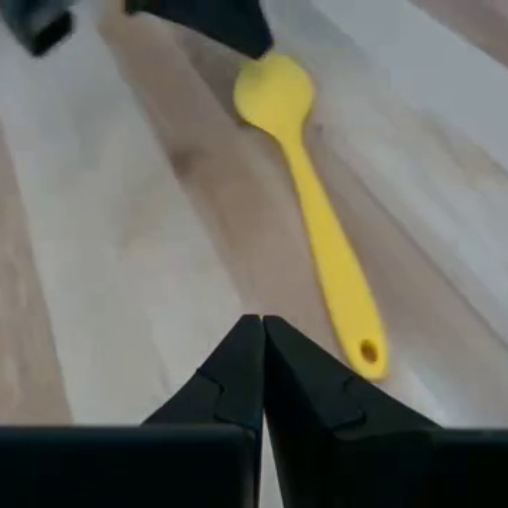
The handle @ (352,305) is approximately 0.018 metres in width.
